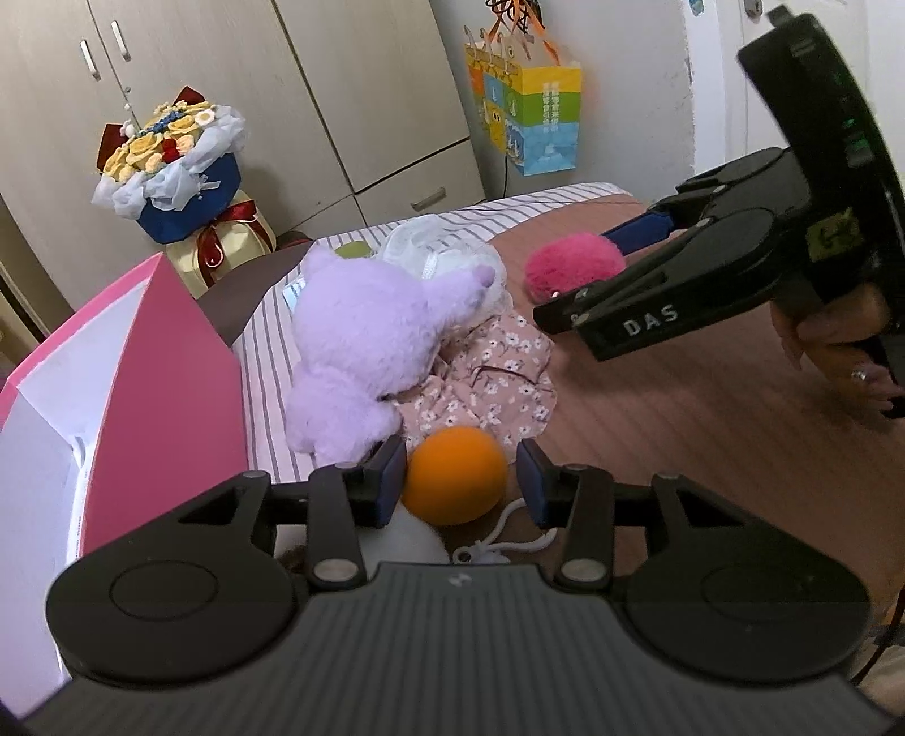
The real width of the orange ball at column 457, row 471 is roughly 36 millimetres.
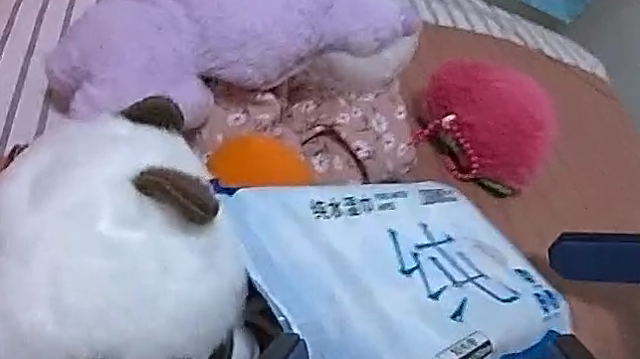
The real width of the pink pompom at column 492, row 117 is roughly 59 millimetres.
